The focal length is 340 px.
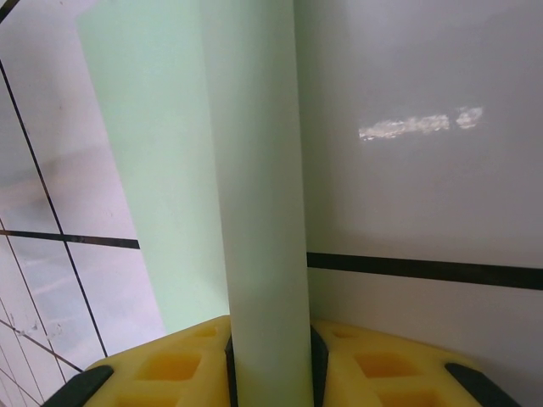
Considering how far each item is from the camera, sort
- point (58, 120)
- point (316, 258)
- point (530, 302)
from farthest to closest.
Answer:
point (58, 120) > point (316, 258) > point (530, 302)

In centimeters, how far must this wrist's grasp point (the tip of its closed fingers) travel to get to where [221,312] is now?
2.6

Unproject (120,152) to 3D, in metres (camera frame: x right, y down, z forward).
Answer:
(-0.053, -0.019, 0.117)

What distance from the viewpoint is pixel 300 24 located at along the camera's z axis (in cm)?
6.5

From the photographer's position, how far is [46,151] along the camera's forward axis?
0.497ft

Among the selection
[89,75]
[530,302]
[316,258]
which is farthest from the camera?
[89,75]

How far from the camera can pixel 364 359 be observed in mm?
69

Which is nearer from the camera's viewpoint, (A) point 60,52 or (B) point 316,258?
(B) point 316,258

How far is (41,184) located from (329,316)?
0.525 ft

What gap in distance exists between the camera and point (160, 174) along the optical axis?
10.7 centimetres

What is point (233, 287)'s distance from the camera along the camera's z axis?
70 mm

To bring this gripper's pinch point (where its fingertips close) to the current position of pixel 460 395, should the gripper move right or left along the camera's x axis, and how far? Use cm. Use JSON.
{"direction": "right", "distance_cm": 2.9}

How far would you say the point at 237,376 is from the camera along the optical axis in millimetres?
74

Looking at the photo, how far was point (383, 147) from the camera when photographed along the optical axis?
0.209 feet

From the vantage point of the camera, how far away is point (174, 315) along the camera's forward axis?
0.425 ft

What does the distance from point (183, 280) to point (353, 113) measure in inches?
3.28

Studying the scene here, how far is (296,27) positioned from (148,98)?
5.3 centimetres

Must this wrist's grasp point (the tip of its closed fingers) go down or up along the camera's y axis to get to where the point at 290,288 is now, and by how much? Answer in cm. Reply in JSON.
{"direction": "up", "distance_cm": 1.8}

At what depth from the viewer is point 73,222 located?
0.159 meters

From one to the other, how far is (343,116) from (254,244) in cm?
3.1

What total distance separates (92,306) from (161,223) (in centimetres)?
10.0

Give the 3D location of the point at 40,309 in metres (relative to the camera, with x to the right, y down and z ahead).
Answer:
(-0.169, 0.075, 0.243)

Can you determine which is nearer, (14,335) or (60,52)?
(60,52)

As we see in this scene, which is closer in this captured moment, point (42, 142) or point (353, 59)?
point (353, 59)

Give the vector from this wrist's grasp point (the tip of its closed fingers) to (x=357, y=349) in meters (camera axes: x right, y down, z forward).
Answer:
(0.016, -0.005, -0.024)

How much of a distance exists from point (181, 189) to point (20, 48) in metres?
0.101

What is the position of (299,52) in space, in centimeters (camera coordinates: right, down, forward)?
(0.6, -3.1, 6.7)
